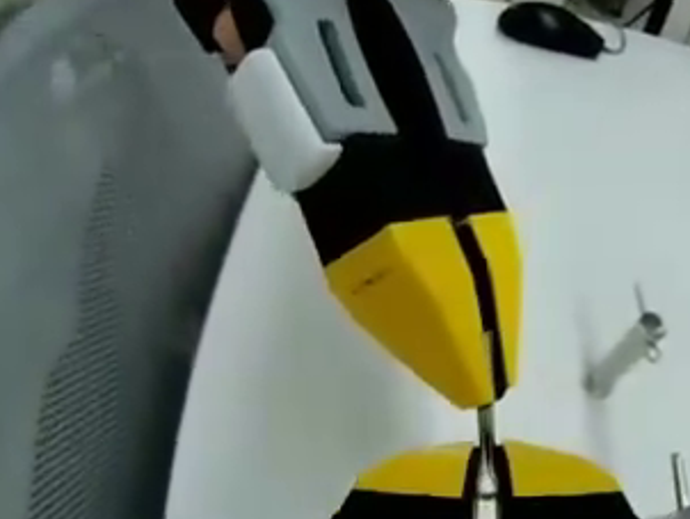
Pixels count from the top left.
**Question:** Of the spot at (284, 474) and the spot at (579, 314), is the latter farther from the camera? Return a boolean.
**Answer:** true

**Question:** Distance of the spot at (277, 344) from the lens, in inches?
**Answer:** approximately 9.4 inches

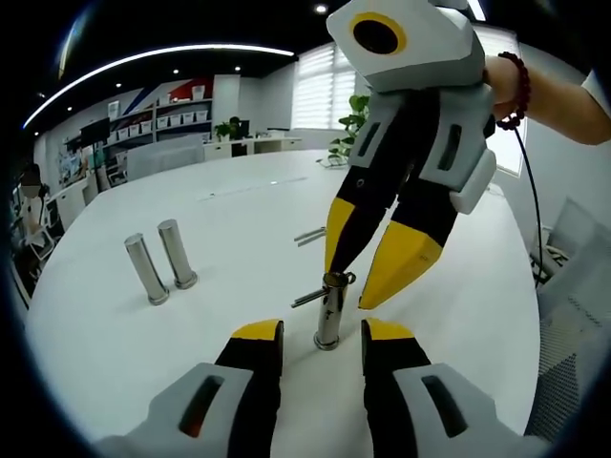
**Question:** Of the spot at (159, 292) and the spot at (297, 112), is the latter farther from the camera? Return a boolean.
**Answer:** true

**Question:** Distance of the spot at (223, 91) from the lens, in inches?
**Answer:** approximately 148.2 inches

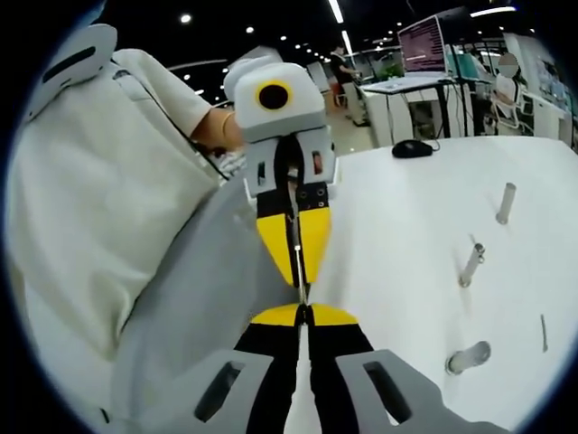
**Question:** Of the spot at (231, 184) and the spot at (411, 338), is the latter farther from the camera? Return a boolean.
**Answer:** false

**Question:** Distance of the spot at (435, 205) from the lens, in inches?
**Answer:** approximately 10.2 inches

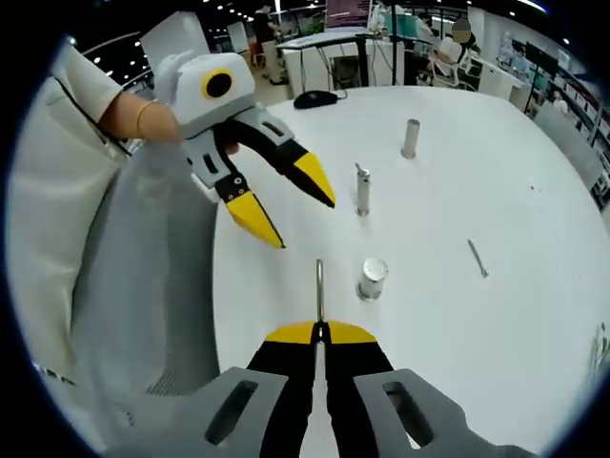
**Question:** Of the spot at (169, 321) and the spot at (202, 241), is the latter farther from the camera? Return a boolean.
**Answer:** true

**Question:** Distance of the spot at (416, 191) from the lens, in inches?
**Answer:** approximately 9.8 inches

